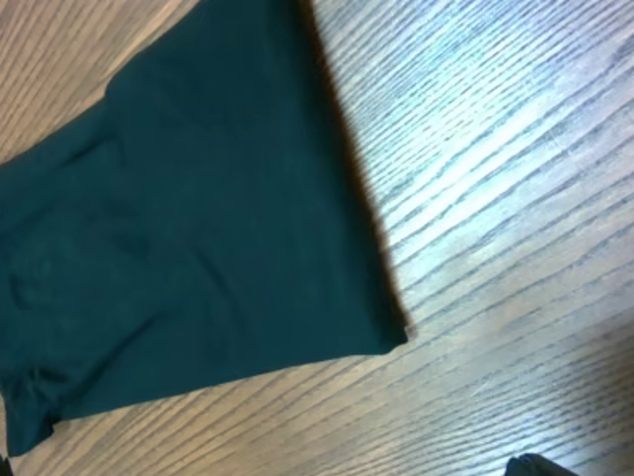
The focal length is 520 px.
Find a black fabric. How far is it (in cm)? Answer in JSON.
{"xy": [162, 250], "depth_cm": 31.9}
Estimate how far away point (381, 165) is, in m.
0.261
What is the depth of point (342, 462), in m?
0.301
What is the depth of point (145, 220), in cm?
31.9
